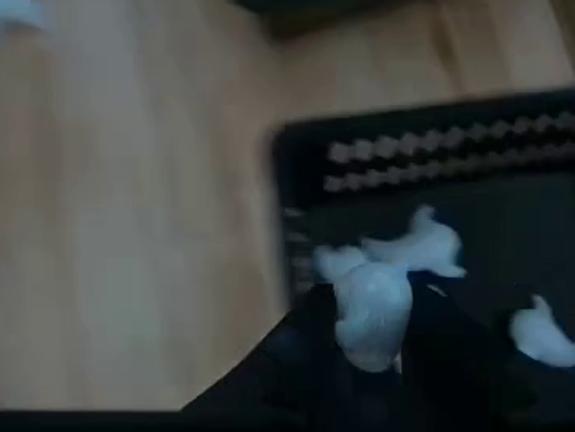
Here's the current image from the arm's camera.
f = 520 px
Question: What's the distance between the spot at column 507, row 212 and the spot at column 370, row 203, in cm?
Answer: 5.1 centimetres

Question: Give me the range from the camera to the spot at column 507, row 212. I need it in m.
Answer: 0.184 metres

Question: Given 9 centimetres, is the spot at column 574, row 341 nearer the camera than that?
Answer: no

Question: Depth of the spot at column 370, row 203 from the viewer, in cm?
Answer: 18.2 centimetres

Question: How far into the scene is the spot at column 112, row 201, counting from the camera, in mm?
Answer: 185 millimetres

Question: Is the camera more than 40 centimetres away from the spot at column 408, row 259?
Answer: no

